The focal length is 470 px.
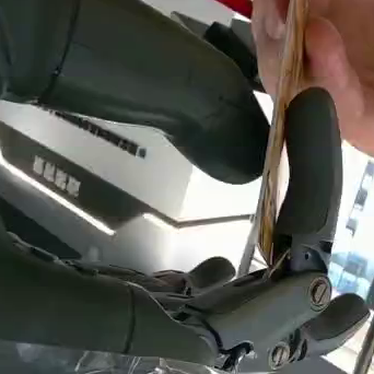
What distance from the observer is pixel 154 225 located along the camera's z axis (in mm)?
3630

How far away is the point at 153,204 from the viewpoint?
3.627m

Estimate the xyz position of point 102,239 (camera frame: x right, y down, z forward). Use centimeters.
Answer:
(-65.0, 42.4, 399.6)

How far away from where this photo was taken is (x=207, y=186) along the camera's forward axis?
11.690 feet

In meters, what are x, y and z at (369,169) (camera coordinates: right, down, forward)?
(1.417, -0.142, 3.515)

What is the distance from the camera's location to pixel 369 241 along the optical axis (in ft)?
11.528

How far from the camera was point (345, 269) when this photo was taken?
11.944 ft

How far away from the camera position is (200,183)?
3.505 m

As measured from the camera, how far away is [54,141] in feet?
14.479

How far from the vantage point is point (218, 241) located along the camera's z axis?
152.27 inches

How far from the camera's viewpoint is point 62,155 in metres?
4.333
